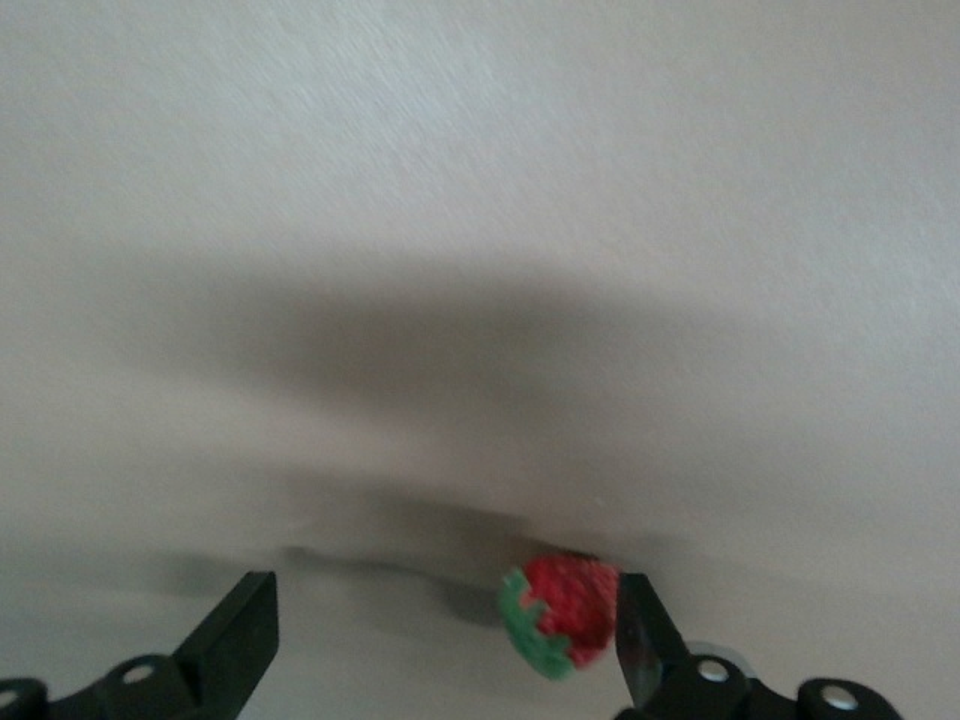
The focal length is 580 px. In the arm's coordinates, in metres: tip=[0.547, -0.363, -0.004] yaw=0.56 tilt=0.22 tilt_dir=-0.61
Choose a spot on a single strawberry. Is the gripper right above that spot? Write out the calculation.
Single strawberry: at (560, 612)
Going straight down, the gripper lands at: (448, 582)
Offset right in the image ≈ 0.027 m
Offset up in the image ≈ 0.004 m
Image right, in the arm's axes = (cos(yaw), sin(yaw)) = (cos(0.56), sin(0.56)) = (0.847, 0.531)
Image up, in the arm's axes = (-sin(yaw), cos(yaw)) = (-0.531, 0.847)
Move = offset right * image right + offset up * image up = 0.027 * (0.847, 0.531) + 0.004 * (-0.531, 0.847) = (0.021, 0.018) m
New position = tip + move = (0.547, -0.363) + (0.021, 0.018) = (0.568, -0.345) m
Distance to move = sqrt(0.021^2 + 0.018^2) = 0.028 m
Lined up (within 0.02 m)? 0.028 >= 0.02, so no
